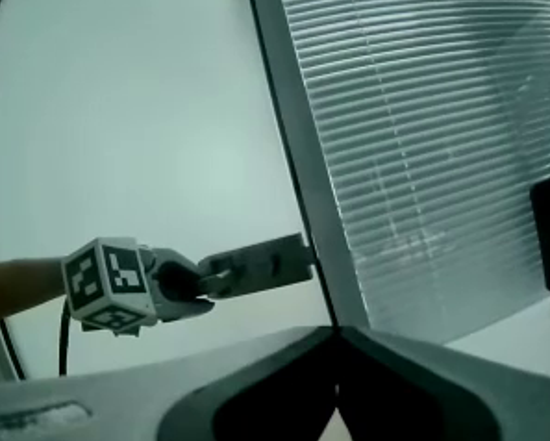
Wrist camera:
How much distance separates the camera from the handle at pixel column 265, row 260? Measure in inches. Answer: Roughly 15.7 in
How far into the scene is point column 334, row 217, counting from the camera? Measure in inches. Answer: Roughly 18.4 in
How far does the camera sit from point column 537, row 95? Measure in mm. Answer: Roughly 401 mm
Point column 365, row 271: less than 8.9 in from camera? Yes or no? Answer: No
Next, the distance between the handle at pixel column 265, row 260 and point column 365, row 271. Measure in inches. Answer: Roughly 7.4 in
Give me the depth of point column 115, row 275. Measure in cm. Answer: Roughly 25.3 cm
